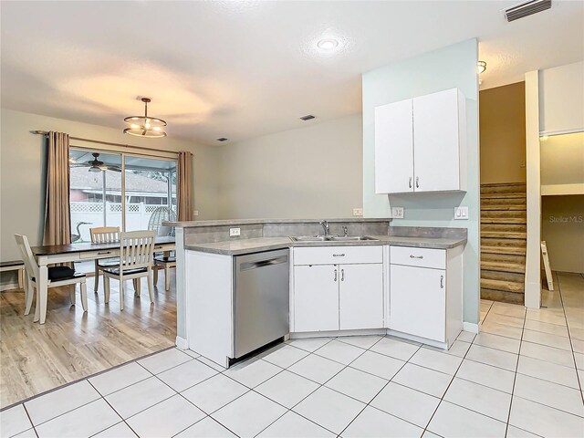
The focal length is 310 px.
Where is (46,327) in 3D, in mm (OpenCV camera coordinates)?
(-2461, 1082, 3070)

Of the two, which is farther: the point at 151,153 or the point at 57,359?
the point at 151,153

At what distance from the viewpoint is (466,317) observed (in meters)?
2.86

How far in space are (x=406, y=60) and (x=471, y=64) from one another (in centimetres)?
62

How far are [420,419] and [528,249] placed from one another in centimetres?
292

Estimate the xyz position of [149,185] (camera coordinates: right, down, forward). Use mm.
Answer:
(-3015, -703, 6477)

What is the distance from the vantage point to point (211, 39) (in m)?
2.77

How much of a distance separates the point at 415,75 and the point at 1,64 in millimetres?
4265

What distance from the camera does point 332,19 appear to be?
2.50m

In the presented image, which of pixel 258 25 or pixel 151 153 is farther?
pixel 151 153

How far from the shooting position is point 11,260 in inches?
184

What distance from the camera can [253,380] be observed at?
204 cm

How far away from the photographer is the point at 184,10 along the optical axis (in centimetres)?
236

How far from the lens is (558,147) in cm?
473

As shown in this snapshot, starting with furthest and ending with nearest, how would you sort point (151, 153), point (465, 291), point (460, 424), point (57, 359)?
point (151, 153), point (465, 291), point (57, 359), point (460, 424)

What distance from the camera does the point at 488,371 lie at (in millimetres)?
2109

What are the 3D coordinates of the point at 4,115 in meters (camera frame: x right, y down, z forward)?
(-4.37, -1.57, 4.65)

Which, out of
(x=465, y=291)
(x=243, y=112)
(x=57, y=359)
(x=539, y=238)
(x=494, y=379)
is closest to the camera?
(x=494, y=379)

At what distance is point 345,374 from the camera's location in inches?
82.7

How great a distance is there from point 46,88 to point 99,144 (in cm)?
188

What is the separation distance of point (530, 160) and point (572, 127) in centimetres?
49

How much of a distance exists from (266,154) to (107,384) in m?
5.19

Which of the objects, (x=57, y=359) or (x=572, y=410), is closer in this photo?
(x=572, y=410)
